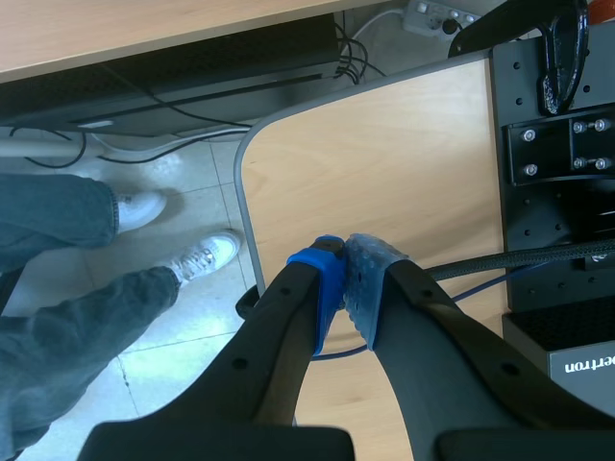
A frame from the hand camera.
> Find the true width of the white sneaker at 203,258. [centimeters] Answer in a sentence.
The breadth of the white sneaker at 203,258 is about 8.6 centimetres.
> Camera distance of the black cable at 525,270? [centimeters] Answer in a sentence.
The depth of the black cable at 525,270 is 35.8 centimetres.
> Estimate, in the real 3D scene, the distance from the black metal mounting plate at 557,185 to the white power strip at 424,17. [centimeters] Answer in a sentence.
A straight line from the black metal mounting plate at 557,185 to the white power strip at 424,17 would be 83.3 centimetres long.
